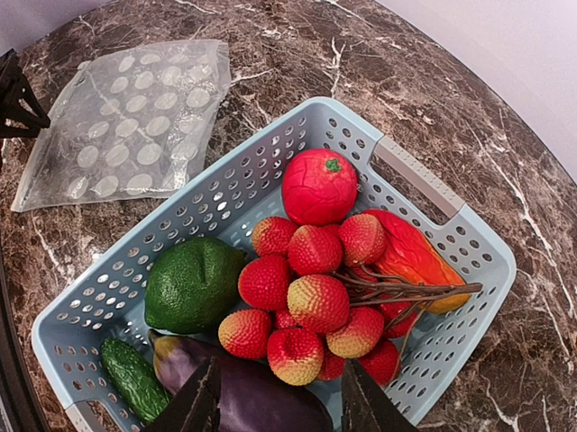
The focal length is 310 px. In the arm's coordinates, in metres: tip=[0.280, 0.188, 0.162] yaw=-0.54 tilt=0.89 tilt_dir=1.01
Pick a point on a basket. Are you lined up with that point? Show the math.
Basket: at (229, 197)
Going straight down, the gripper lands at: (278, 364)
Offset right in the picture ≈ -0.040 m
Offset up in the picture ≈ 0.124 m
Picture right, in the arm's axes = (cos(yaw), sin(yaw)) = (cos(-0.54), sin(-0.54)) = (0.858, -0.514)
Picture up, in the arm's axes = (-sin(yaw), cos(yaw)) = (0.514, 0.858)
Move = offset right × picture right + offset up × picture up = -0.040 × (0.858, -0.514) + 0.124 × (0.514, 0.858) = (0.029, 0.127) m
New position = tip + move = (0.280, 0.188) + (0.029, 0.127) = (0.309, 0.315) m
Distance to move = √(0.029² + 0.127²) = 0.130 m
Lined up (within 0.02 m)? 0.130 ≥ 0.02, so no
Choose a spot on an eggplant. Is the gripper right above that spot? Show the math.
Eggplant: at (257, 402)
Going straight down, the gripper lands at: (278, 364)
Offset right in the picture ≈ -0.013 m
Offset up in the picture ≈ -0.025 m
Picture right, in the arm's axes = (cos(yaw), sin(yaw)) = (cos(-0.54), sin(-0.54)) = (0.858, -0.514)
Picture up, in the arm's axes = (-sin(yaw), cos(yaw)) = (0.514, 0.858)
Move = offset right × picture right + offset up × picture up = -0.013 × (0.858, -0.514) + (-0.025) × (0.514, 0.858) = (-0.024, -0.015) m
New position = tip + move = (0.280, 0.188) + (-0.024, -0.015) = (0.256, 0.173) m
Distance to move = √((-0.024)² + (-0.015)²) = 0.028 m
Lined up (within 0.02 m)? 0.028 ≥ 0.02, so no
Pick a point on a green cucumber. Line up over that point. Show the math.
Green cucumber: at (131, 373)
Going straight down, the gripper lands at: (278, 364)
Offset right in the picture ≈ -0.106 m
Offset up in the picture ≈ -0.016 m
Picture right, in the arm's axes = (cos(yaw), sin(yaw)) = (cos(-0.54), sin(-0.54)) = (0.858, -0.514)
Picture up, in the arm's axes = (-sin(yaw), cos(yaw)) = (0.514, 0.858)
Move = offset right × picture right + offset up × picture up = -0.106 × (0.858, -0.514) + (-0.016) × (0.514, 0.858) = (-0.099, 0.041) m
New position = tip + move = (0.280, 0.188) + (-0.099, 0.041) = (0.181, 0.229) m
Distance to move = √((-0.099)² + 0.041²) = 0.107 m
Lined up to begin with (within 0.02 m)? 0.107 ≥ 0.02, so no
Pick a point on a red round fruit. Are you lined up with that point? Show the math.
Red round fruit: at (319, 179)
Going straight down, the gripper lands at: (278, 364)
Offset right in the picture ≈ 0.030 m
Offset up in the picture ≈ 0.129 m
Picture right, in the arm's axes = (cos(yaw), sin(yaw)) = (cos(-0.54), sin(-0.54)) = (0.858, -0.514)
Picture up, in the arm's axes = (-sin(yaw), cos(yaw)) = (0.514, 0.858)
Move = offset right × picture right + offset up × picture up = 0.030 × (0.858, -0.514) + 0.129 × (0.514, 0.858) = (0.092, 0.095) m
New position = tip + move = (0.280, 0.188) + (0.092, 0.095) = (0.372, 0.283) m
Distance to move = √(0.092² + 0.095²) = 0.132 m
Lined up (within 0.02 m)? 0.132 ≥ 0.02, so no
